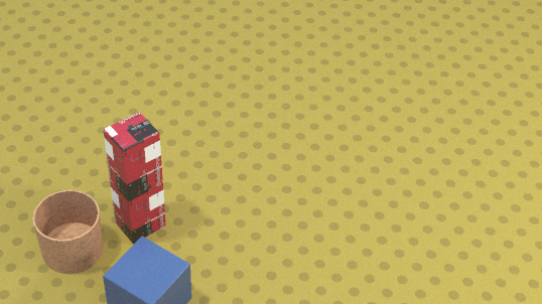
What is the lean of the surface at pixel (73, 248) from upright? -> About 1 degree.
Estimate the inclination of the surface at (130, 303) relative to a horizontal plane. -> About 90 degrees.
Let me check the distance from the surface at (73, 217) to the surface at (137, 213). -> About 5.6 cm.
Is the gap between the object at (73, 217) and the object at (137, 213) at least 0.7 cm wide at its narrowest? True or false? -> True.
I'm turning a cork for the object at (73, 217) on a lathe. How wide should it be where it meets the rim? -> About 4.3 cm.
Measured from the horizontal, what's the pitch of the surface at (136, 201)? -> About 90 degrees.
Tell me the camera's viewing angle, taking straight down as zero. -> About 43 degrees.
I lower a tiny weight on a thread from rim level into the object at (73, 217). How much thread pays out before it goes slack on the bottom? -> About 3.5 cm.
